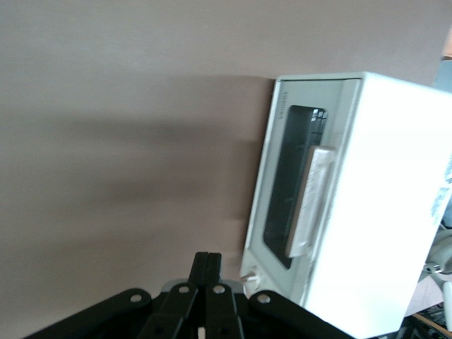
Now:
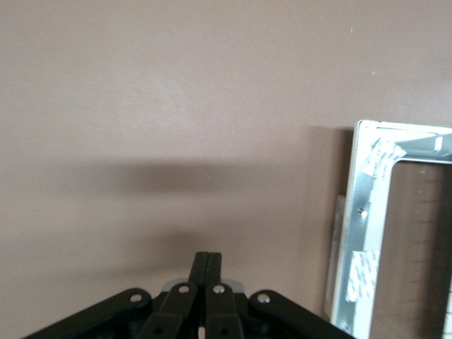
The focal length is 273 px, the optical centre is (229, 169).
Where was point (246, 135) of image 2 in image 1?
[102, 62]
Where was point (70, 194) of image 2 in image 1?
out of view
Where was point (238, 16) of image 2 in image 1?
out of view
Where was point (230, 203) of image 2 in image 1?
[91, 112]
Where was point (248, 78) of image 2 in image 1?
[103, 16]
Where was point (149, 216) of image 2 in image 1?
[23, 115]
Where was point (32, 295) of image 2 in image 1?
out of view
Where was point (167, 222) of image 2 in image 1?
[39, 121]
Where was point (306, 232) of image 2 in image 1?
[152, 139]
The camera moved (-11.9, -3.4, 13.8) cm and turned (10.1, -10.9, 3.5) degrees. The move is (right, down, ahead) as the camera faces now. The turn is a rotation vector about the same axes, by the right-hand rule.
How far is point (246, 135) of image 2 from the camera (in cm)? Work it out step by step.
Same point in image 1: (102, 62)
Lens distortion: small
Corrected for the turn = (102, 62) rotated by (-10.1, 10.9, -3.5) degrees = (161, 125)
Disparity in x = 161 − 246 = -85 px
Pixels from centre = 161 − 229 = -68 px
Depth = (focal length × move right − pixels from centre × move ahead) / disparity = (273 × (-11.9) − (-68) × 13.8) / (-85) = (-3248.7 − (-938.4)) / (-85) = -2310.3 / (-85) = 27.2 cm
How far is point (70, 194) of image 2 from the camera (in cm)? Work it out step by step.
Same point in image 1: out of view, so can't triangulate
Depth by eye ≈ 24.1 cm
